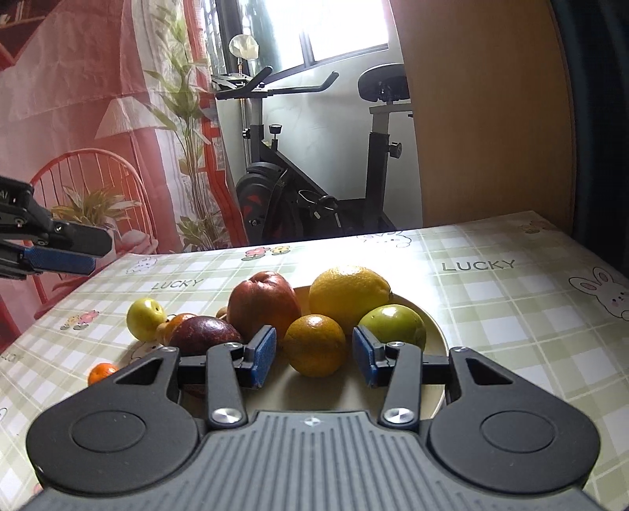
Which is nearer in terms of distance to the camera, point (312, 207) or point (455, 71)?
point (455, 71)

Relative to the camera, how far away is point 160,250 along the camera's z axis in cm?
84.6

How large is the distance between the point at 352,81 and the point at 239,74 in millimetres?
548

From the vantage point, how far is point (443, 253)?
34.0 centimetres

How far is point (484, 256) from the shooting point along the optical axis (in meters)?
0.309

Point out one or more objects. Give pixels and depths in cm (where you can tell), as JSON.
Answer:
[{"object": "cream plate", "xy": [437, 334], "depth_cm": 18.0}, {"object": "lemon", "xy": [347, 294], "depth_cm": 21.3}, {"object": "wooden panel", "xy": [491, 118], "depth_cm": 39.4}, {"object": "exercise bike", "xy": [314, 189]}, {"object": "red apple", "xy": [263, 306], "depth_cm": 21.2}, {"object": "dark red fruit", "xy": [205, 331], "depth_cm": 17.8}]

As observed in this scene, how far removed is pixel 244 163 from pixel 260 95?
541mm

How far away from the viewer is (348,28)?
1.125m

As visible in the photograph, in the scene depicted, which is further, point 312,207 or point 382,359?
point 312,207

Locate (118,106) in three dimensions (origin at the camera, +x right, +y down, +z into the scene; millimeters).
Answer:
(-578, -457, 653)

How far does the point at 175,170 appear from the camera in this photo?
90.4cm

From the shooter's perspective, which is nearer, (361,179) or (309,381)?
(309,381)

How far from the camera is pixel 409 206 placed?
1.234m

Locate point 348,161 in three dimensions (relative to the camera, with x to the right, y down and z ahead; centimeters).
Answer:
(17.1, -44.8, 129.8)

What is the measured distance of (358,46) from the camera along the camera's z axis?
3.762 feet

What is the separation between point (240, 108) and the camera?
1.494 metres

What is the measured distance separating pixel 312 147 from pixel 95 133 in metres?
1.005

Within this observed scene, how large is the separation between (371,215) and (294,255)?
650 millimetres
